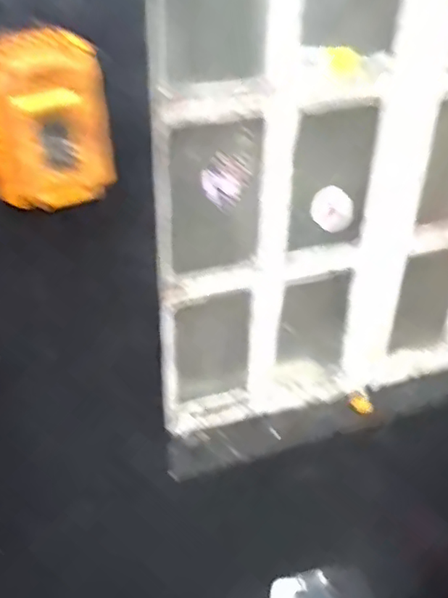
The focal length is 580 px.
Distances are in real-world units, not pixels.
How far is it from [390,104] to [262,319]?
0.33m

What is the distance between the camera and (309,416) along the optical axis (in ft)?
2.99

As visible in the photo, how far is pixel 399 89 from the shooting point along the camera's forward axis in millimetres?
783

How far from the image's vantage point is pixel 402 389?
977mm

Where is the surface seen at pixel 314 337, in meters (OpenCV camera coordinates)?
(0.141, 0.066, 0.931)

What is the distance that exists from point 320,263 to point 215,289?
0.16 m

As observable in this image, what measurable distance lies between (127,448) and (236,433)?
0.614 feet

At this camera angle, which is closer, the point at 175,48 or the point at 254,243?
the point at 175,48

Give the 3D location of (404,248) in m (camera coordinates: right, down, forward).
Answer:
(0.261, -0.069, 0.891)

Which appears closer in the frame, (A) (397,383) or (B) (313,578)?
(A) (397,383)

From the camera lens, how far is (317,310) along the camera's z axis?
0.91 metres

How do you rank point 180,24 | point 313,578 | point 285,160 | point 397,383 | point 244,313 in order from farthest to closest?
point 313,578 > point 397,383 > point 244,313 > point 285,160 > point 180,24

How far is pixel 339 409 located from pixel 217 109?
0.50 m

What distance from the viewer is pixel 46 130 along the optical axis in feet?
1.42

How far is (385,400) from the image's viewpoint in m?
0.96

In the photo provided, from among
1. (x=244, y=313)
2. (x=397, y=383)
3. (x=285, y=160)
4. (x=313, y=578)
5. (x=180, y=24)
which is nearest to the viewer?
(x=180, y=24)

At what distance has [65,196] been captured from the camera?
47.3 cm

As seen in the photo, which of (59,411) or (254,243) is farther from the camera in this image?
(254,243)

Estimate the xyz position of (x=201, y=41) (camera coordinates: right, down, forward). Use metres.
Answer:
(-0.030, -0.303, 0.721)

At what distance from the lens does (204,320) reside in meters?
0.82

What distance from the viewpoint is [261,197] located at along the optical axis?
2.541 feet

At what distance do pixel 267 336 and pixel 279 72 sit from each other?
362 mm

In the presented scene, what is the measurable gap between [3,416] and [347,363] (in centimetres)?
56.0
